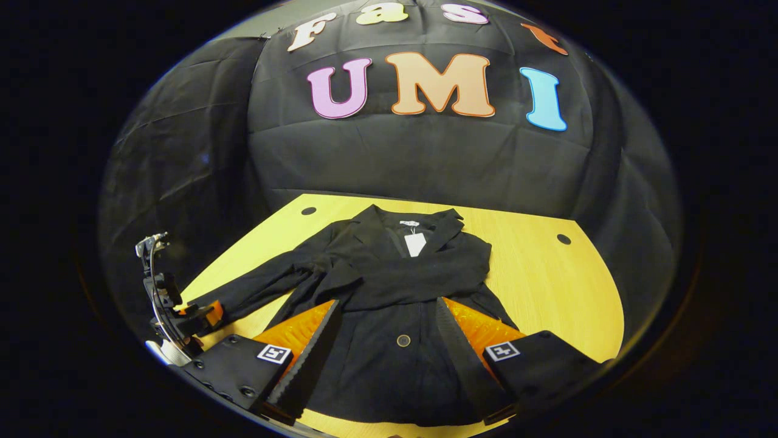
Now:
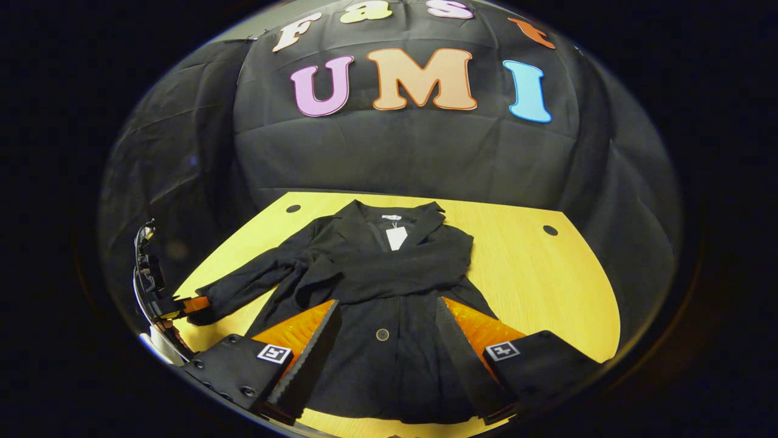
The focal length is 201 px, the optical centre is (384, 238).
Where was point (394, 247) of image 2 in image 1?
[413, 253]
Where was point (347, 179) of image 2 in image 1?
[364, 183]
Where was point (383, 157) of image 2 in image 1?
[400, 162]
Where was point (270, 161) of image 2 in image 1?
[285, 162]
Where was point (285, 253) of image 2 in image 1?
[301, 257]
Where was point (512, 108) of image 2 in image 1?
[528, 116]
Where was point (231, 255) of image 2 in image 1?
[243, 257]
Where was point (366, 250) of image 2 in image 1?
[384, 256]
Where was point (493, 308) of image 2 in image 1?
[510, 314]
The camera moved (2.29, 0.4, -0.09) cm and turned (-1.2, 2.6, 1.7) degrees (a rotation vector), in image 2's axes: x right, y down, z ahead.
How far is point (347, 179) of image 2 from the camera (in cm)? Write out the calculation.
Same point in image 1: (364, 183)
Lens distortion: too large to triangulate
Estimated depth ≈ 78.2 cm
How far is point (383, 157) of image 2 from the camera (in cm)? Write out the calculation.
Same point in image 1: (400, 162)
Lens distortion: too large to triangulate
Estimated depth ≈ 69.6 cm
